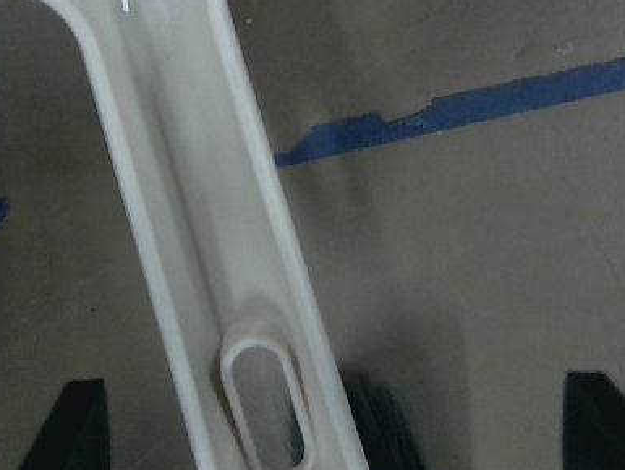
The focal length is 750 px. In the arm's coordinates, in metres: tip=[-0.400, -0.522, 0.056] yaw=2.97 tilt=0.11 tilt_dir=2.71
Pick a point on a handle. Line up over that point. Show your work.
Handle: pixel (143, 7)
Spot straight below the gripper: (329, 397)
Offset right in the picture ≈ -0.037 m
Offset up in the picture ≈ 0.083 m
Picture right, in the arm's axes = (cos(yaw), sin(yaw)) = (cos(2.97), sin(2.97)) = (-0.985, 0.171)
Picture up, in the arm's axes = (-sin(yaw), cos(yaw)) = (-0.171, -0.985)
Move = offset right · picture right + offset up · picture up = -0.037 · (-0.985, 0.171) + 0.083 · (-0.171, -0.985) = (0.022, -0.088) m
Goal = tip + move = (-0.400, -0.522) + (0.022, -0.088) = (-0.378, -0.610) m
Length of the move = √(0.022² + (-0.088)²) = 0.091 m
Lined up before the move (within 0.02 m)? 0.091 ≥ 0.02, so no
